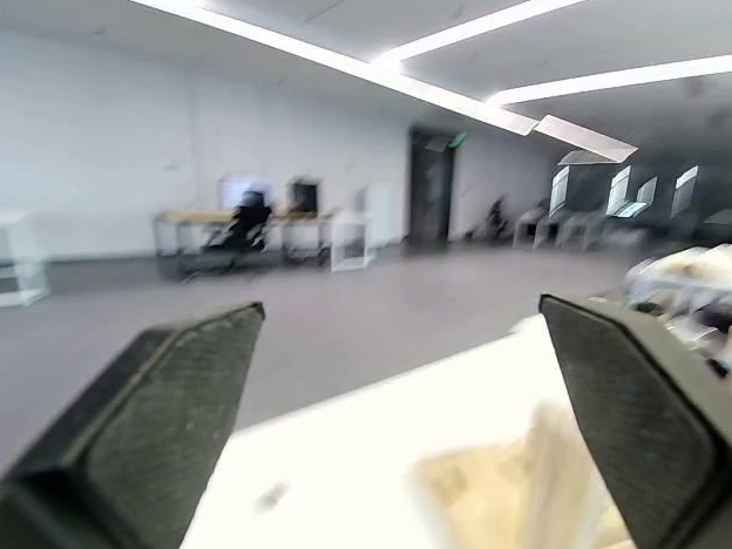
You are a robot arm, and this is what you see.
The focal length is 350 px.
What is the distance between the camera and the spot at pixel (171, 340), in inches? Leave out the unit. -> 2.5
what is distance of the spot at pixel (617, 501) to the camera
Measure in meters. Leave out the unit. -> 0.067
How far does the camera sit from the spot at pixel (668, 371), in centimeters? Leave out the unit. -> 5.7
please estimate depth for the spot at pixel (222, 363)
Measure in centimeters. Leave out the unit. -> 7.8
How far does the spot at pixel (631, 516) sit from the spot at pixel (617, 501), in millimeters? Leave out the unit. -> 4
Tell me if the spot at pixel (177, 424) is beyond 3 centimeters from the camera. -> Yes.
